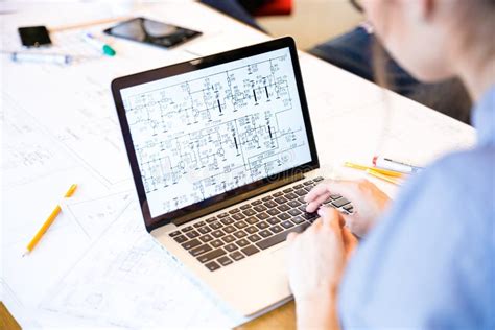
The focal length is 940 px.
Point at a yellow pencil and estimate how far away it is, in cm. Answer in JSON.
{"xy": [48, 222], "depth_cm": 134.5}
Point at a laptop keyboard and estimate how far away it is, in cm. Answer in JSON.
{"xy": [253, 227], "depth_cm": 129.6}
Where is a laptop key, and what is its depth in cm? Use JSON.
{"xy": [281, 236], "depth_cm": 128.3}
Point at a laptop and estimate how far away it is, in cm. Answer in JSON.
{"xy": [225, 165], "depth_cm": 134.0}
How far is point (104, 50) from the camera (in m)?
1.874
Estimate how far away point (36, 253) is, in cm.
129.7
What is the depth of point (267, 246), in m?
1.263
